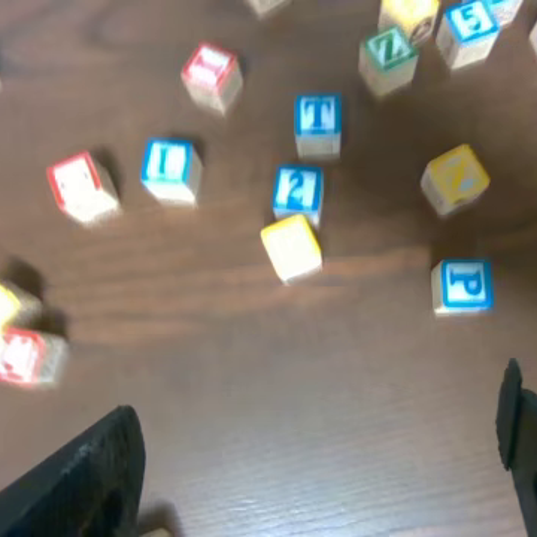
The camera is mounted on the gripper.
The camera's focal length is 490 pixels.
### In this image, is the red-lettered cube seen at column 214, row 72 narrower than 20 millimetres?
No.

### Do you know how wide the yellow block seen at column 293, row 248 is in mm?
Around 31 millimetres.

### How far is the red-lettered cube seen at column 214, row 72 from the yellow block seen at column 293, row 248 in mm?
Around 136 millimetres.

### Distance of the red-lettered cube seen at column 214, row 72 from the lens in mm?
Around 329 millimetres.

